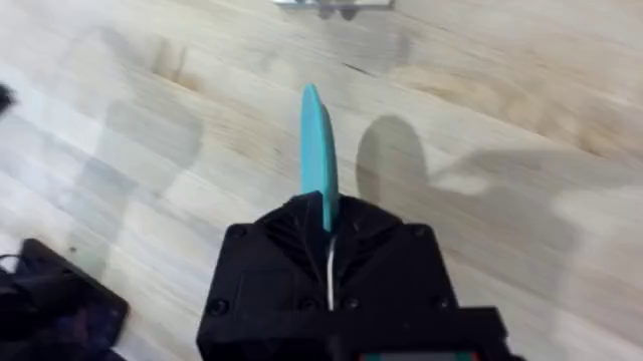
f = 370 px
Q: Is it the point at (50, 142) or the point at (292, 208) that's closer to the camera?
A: point at (292, 208)
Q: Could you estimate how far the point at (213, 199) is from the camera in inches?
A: 17.3
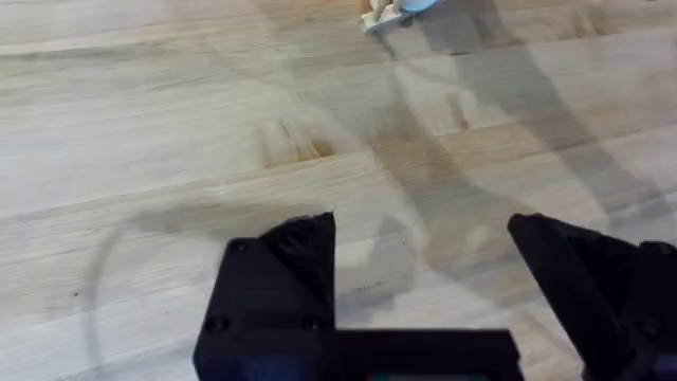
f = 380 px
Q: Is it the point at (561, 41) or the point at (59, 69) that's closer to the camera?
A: point at (59, 69)
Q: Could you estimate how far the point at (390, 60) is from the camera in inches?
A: 16.8
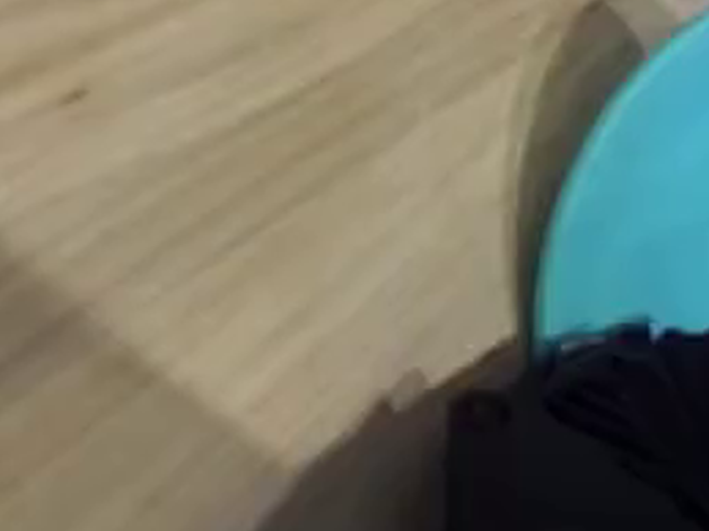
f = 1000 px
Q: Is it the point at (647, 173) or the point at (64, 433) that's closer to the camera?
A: point at (64, 433)
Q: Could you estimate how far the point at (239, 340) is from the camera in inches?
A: 5.2
